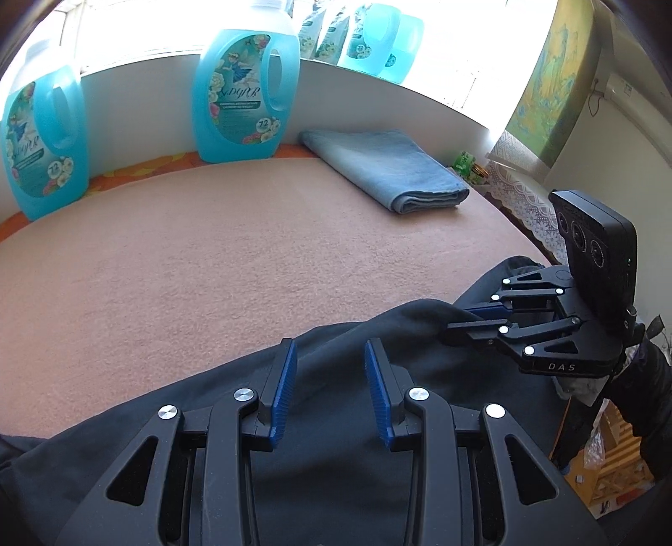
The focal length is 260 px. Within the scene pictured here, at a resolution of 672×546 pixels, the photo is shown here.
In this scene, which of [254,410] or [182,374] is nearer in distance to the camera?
[254,410]

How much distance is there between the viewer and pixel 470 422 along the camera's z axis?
0.065m

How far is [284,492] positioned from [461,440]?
0.360 ft

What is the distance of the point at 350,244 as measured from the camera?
0.931ft

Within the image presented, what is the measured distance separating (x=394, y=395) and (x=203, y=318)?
158mm

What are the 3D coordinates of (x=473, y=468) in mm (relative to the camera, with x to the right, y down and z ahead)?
(43, 57, 53)

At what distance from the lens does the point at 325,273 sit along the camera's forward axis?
0.245m

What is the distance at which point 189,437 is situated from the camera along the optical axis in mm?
61

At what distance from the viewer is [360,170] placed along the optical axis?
372mm

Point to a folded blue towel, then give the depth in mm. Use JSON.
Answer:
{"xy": [387, 168], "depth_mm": 409}

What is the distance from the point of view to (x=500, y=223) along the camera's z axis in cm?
50.6

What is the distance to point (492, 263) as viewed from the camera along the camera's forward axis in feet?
1.170

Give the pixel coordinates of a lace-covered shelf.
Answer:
[521, 198]

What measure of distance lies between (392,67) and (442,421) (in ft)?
2.364

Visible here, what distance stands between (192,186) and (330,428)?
0.313m

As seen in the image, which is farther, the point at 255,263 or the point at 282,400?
the point at 255,263

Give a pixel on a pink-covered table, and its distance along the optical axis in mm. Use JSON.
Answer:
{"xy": [210, 261], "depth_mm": 218}

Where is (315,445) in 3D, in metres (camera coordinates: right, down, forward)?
(-0.009, 0.098, 0.130)

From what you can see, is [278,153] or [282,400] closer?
[282,400]

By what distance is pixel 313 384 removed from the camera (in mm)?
149
